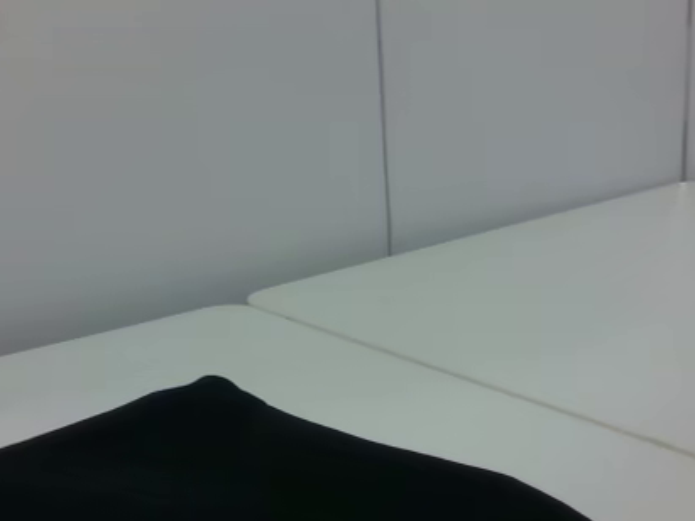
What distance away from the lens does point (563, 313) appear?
2.459 ft

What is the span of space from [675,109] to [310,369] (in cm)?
65.8

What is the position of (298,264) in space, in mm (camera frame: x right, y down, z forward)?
(-44, 4, 921)

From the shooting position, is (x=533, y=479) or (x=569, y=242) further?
(x=569, y=242)

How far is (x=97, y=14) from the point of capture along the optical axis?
2.546 ft

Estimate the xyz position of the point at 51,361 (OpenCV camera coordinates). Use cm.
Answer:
(-21.4, 7.3, 72.8)

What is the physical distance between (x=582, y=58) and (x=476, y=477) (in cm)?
67.0

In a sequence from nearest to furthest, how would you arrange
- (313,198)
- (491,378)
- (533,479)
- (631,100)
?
1. (533,479)
2. (491,378)
3. (313,198)
4. (631,100)

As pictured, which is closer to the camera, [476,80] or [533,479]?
[533,479]

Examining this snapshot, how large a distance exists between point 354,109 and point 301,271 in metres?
0.152

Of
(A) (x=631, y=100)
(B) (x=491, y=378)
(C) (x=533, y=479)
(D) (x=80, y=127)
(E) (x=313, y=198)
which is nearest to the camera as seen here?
(C) (x=533, y=479)

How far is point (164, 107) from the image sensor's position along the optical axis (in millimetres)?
820

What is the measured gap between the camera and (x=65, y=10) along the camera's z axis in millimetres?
762

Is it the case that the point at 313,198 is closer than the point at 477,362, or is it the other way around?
the point at 477,362

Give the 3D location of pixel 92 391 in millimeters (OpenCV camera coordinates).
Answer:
(-166, 85, 656)

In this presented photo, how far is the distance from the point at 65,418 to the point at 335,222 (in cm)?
38.5

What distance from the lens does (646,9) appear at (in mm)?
1100

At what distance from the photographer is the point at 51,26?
0.759 metres

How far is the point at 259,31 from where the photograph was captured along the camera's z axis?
85.6 cm

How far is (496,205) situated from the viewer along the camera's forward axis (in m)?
1.040

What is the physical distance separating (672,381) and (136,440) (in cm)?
30.7

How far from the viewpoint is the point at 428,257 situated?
0.951m

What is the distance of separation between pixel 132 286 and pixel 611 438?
43.8 cm
